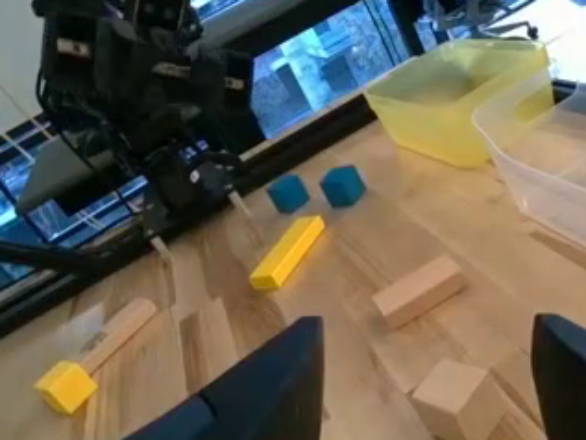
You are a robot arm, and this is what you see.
The segment joining the surface at (522, 217) and the surface at (48, 350) has a length of 505 millimeters.
The segment joining the surface at (111, 363) and the surface at (524, 328) has a length of 382 millimeters.
Depth-wise, the surface at (494, 12) exceeds the surface at (522, 217) by 2821 millimeters.
The scene depth at the surface at (549, 4) is 3138 millimeters.
In this image, the depth of the surface at (111, 363) is roughly 565 millimeters.
Measured from the camera, the surface at (294, 426) is 82 millimeters away.
The surface at (524, 328) sits 334 millimeters from the camera.
